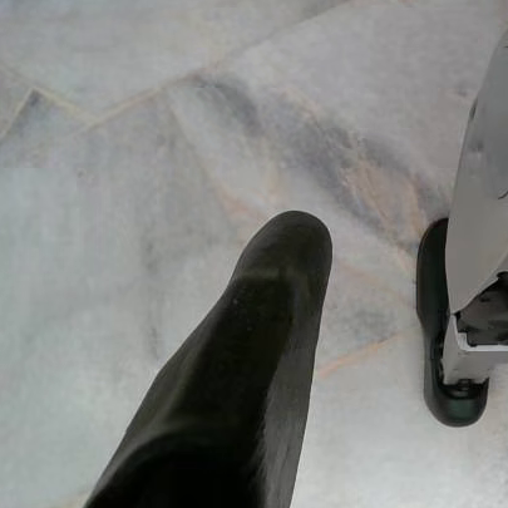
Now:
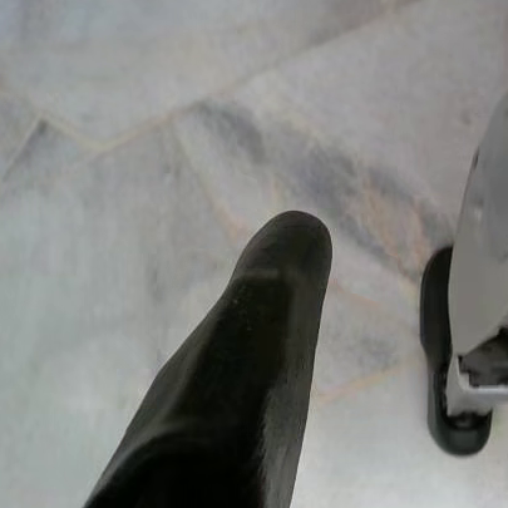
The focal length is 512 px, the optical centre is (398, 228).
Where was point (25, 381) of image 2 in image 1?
[20, 355]
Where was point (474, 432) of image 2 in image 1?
[471, 400]
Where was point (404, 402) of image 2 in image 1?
[400, 373]
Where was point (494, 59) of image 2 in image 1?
[490, 30]
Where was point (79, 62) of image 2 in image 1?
[72, 33]
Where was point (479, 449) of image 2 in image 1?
[475, 419]
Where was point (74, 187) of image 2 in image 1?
[68, 159]
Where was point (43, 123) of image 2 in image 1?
[35, 95]
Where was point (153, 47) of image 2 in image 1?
[147, 18]
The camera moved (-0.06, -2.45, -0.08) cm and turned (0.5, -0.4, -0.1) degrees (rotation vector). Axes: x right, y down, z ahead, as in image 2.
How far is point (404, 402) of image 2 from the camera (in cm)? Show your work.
In image 1: (400, 373)
Lens distortion: small
Corrected for the turn = (400, 373) rotated by (-0.5, 0.4, 0.1) degrees = (403, 378)
Disparity in y = 378 - 402 = -24 px
Pixels from centre = 378 - 228 = 150 px
Depth = (focal length * move down - pixels from centre * move ahead) / disparity = (512 * (-2.45) - 150 * (-0.08)) / (-24) = (-1254.4 - (-12)) / (-24) = -1242.4 / (-24) = 51.8 cm
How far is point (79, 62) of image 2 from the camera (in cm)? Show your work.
In image 1: (72, 33)
Lens distortion: small
Corrected for the turn = (72, 33) rotated by (-0.5, 0.4, 0.1) degrees = (78, 38)
Disparity in y = 38 - 62 = -24 px
Pixels from centre = 38 - 228 = -190 px
Depth = (focal length * move down - pixels from centre * move ahead) / disparity = (512 * (-2.45) - (-190) * (-0.08)) / (-24) = (-1254.4 - 15.2) / (-24) = -1269.6 / (-24) = 52.9 cm
